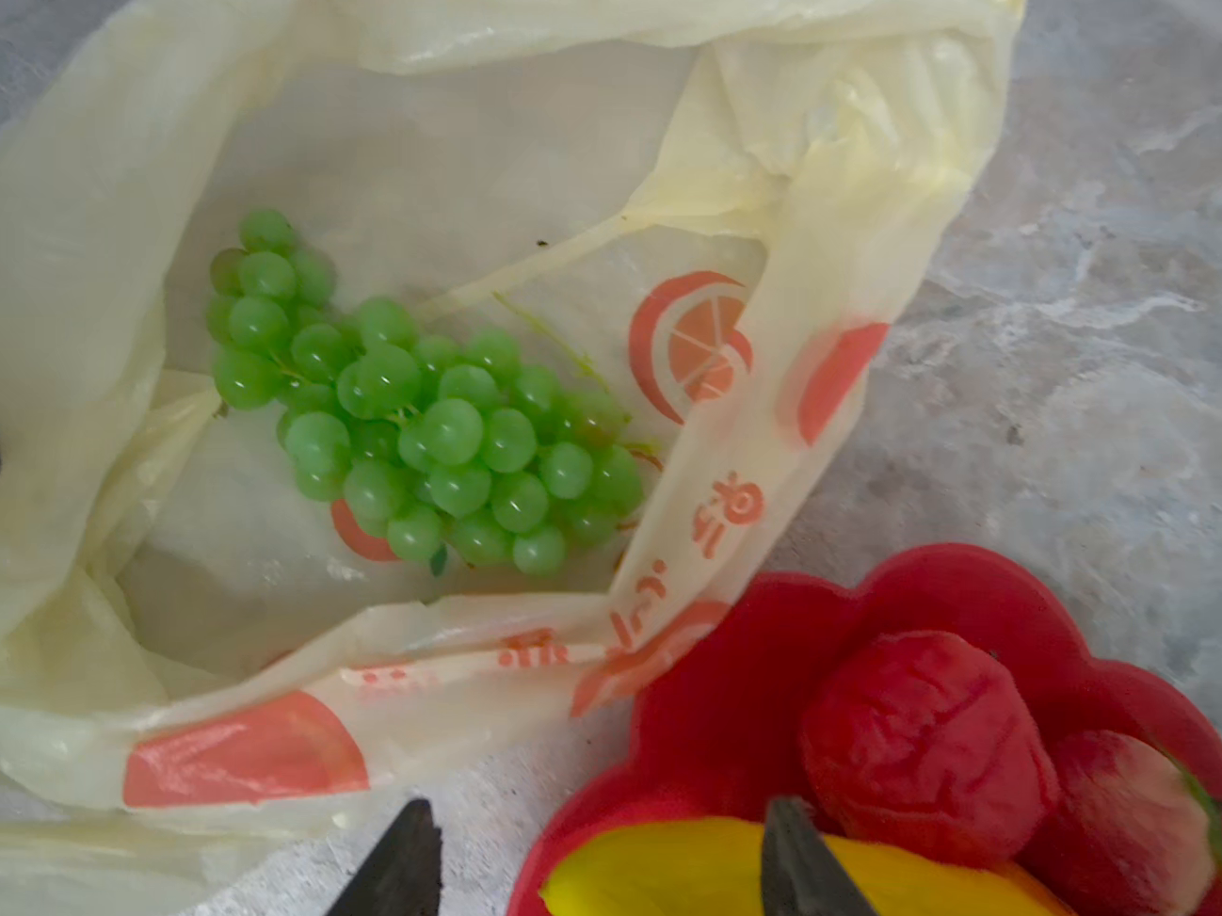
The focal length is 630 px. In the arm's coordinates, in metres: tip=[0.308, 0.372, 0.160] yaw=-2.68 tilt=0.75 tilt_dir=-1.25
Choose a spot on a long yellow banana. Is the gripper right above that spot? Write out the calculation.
Long yellow banana: pixel (656, 888)
Spot straight below the gripper: (553, 726)
Error right in the picture: about 0.022 m
Error up in the picture: about -0.028 m
Picture right, in the arm's axes = (cos(yaw), sin(yaw)) = (cos(-2.68), sin(-2.68)) = (-0.895, -0.445)
Picture up, in the arm's axes = (-sin(yaw), cos(yaw)) = (0.445, -0.895)
Move = error right * picture right + error up * picture up = 0.022 * (-0.895, -0.445) + (-0.028) * (0.445, -0.895) = (-0.032, 0.015) m
Goal = tip + move = (0.308, 0.372) + (-0.032, 0.015) = (0.276, 0.387) m
Distance to move = sqrt((-0.032)^2 + 0.015^2) = 0.035 m
Lined up (within 0.02 m)? 0.035 >= 0.02, so no
